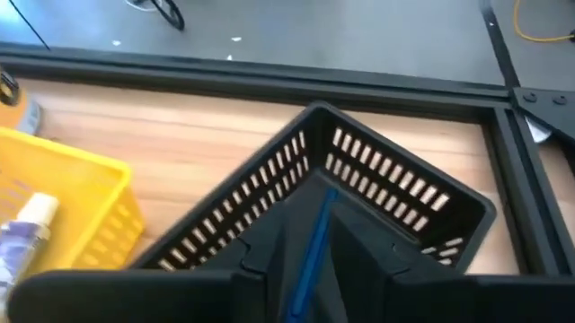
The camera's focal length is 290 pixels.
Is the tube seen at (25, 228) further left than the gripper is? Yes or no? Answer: Yes
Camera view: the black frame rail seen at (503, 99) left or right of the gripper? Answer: Right
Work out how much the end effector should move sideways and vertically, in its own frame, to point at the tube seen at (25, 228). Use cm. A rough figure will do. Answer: Left by 17 cm, then down by 4 cm
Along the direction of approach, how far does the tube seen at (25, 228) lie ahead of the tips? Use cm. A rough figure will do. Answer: 6 cm
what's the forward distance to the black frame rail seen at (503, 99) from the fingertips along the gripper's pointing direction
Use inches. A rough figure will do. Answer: 5 in
